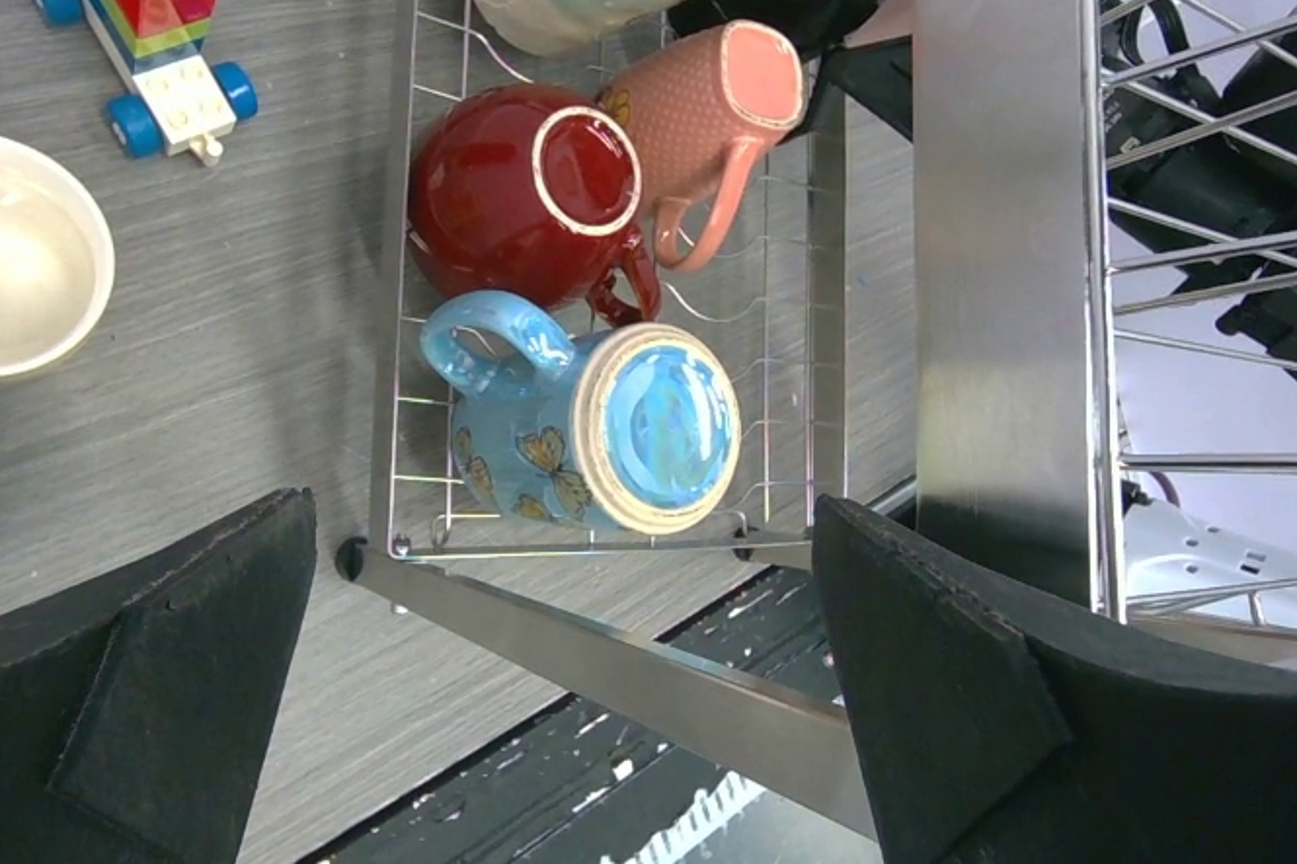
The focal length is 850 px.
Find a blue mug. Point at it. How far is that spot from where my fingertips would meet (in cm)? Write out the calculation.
Where the fingertips would meet: pixel (561, 502), depth ≈ 14.9 cm
Blue mug: pixel (595, 435), depth ≈ 31.7 cm
Forward = object depth − fingertip depth = 31.7 − 14.9 = 16.8 cm
Right of the fingertips ≈ 1.0 cm
Down from the fingertips ≈ -0.5 cm
Total distance = √(forward² + right² + down²) = √(16.8² + 1.0² + (-0.5)²) = 16.8 cm
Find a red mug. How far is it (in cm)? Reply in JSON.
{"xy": [525, 180], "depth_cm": 35.0}
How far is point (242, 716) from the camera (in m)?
0.117
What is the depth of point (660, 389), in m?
0.334
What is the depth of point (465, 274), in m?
0.385
